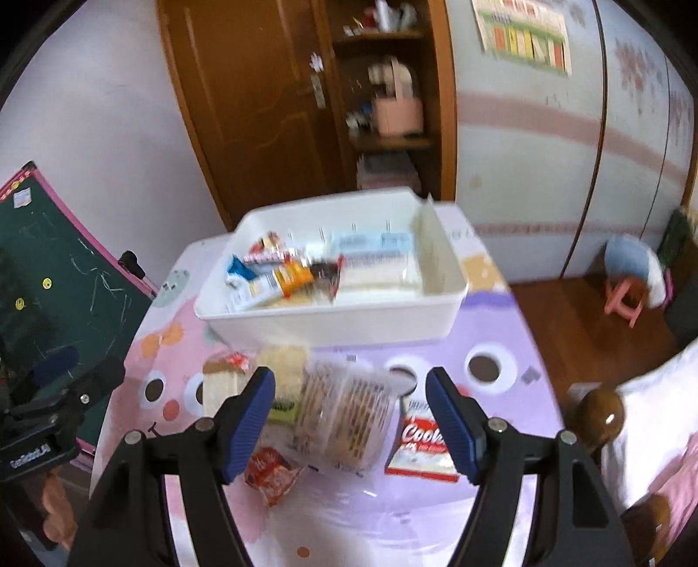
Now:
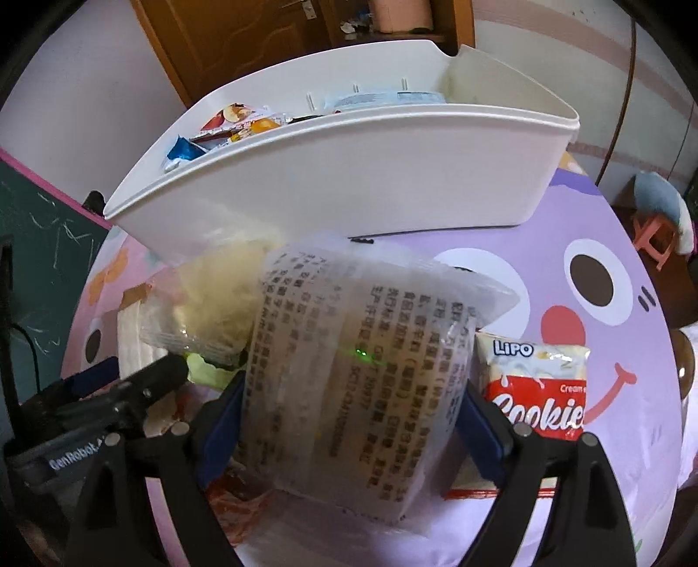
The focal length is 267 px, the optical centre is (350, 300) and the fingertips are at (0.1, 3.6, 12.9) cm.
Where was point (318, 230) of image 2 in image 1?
[328, 342]
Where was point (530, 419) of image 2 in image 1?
[426, 436]
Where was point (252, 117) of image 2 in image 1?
[283, 248]
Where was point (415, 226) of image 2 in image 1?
[381, 341]
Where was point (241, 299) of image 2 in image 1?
[295, 378]
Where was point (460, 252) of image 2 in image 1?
[403, 357]
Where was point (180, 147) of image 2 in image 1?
[236, 266]
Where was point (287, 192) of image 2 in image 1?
[315, 328]
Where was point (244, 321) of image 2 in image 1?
[296, 388]
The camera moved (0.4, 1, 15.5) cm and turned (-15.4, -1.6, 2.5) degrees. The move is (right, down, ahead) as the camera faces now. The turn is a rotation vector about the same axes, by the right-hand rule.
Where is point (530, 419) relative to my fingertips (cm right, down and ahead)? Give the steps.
Match in image 1: (426, 436)
Lens distortion: too large to triangulate
Depth by eye: about 8.7 cm
Right of the camera: about 7.8 cm
Down from the camera: about 5.1 cm
From the fingertips = (right, down, depth) - fingertips = (7.8, 5.1, 8.7) - (0.1, 3.6, 12.9) = (7.7, 1.5, -4.2) cm
Between the fingers? no
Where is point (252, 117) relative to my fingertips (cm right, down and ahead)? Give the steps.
Match in image 1: (283, 248)
Lens distortion: too large to triangulate
Depth by eye: about 21.1 cm
Right of the camera: about -10.0 cm
Down from the camera: about -18.6 cm
From the fingertips = (right, down, depth) - fingertips = (-10.0, -18.6, 21.1) - (0.1, 3.6, 12.9) = (-10.1, -22.2, 8.2) cm
Between the fingers? no
